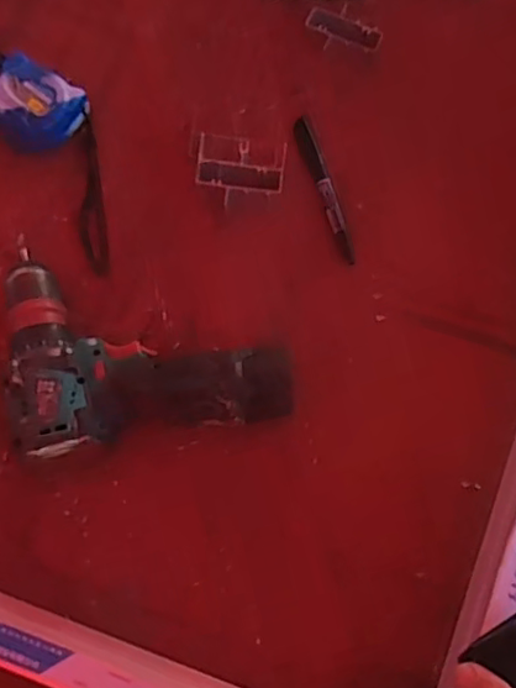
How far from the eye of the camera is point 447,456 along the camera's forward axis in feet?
1.769

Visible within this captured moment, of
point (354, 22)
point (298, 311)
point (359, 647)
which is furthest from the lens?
point (354, 22)

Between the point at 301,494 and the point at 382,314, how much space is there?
0.498 ft

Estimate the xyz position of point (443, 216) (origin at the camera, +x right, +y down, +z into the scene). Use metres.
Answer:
(0.149, -0.101, 0.582)

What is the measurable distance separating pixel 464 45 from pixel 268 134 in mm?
197

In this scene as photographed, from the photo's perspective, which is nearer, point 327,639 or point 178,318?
point 327,639

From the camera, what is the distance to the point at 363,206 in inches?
23.43

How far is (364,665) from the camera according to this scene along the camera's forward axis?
0.495m

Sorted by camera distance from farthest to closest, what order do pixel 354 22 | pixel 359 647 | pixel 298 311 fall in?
1. pixel 354 22
2. pixel 298 311
3. pixel 359 647

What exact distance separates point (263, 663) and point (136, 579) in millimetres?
108

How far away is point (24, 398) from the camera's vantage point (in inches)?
19.88

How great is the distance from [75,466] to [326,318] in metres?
0.219

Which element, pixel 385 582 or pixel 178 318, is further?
pixel 178 318

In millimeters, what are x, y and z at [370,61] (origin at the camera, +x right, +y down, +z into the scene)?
(97, -241, 630)

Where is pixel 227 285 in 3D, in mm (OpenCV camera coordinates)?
(-23, -45, 570)

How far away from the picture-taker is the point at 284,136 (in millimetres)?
603

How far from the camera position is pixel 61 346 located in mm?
521

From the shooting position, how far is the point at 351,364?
1.818ft

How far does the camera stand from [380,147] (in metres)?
0.614

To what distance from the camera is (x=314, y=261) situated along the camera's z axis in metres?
0.569

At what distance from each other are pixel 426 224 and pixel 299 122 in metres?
0.138

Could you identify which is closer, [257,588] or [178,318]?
[257,588]

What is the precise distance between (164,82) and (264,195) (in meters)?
0.155
